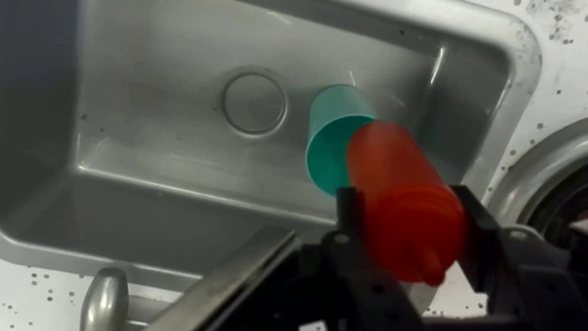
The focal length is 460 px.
Please report the distance between the lens and the grey sink @ (184, 10).
(A) 5.3 centimeters (B) 11.7 centimeters (C) 2.4 centimeters (D) 25.7 centimeters
Answer: (D) 25.7 centimeters
How far from the camera would you say the red bottle @ (401, 167) is?
(A) 15.5 centimeters (B) 27.2 centimeters
Answer: (A) 15.5 centimeters
How far does the camera sit from the green cup @ (340, 104)?
(A) 22.8 centimeters (B) 60.7 centimeters (C) 37.2 centimeters
Answer: (A) 22.8 centimeters
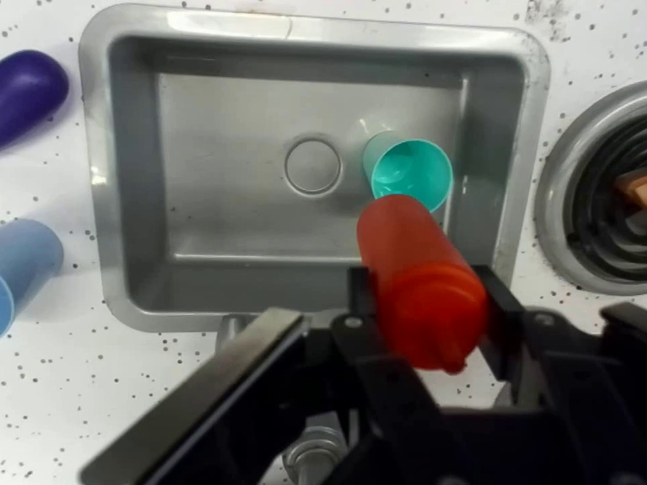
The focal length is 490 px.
Please report the distance between the lens and the sink @ (228, 182).
(A) 152.1 centimeters (B) 34.5 centimeters (C) 72.4 centimeters
Answer: (B) 34.5 centimeters
How far from the camera would you say the bottle @ (418, 273) is?
(A) 7.5 centimeters (B) 14.1 centimeters
Answer: (B) 14.1 centimeters
How far does the camera sit from the burner @ (587, 195)?
(A) 15.6 centimeters (B) 9.1 centimeters (C) 26.8 centimeters (D) 45.9 centimeters
Answer: (C) 26.8 centimeters
